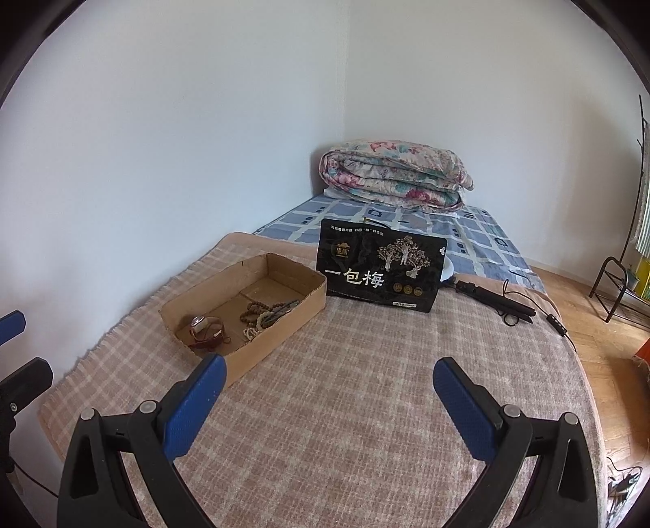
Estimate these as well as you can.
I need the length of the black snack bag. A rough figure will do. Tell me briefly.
At full length, the black snack bag measures close to 9 inches.
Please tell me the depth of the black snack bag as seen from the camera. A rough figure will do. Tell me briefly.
The camera is separated from the black snack bag by 18 inches.
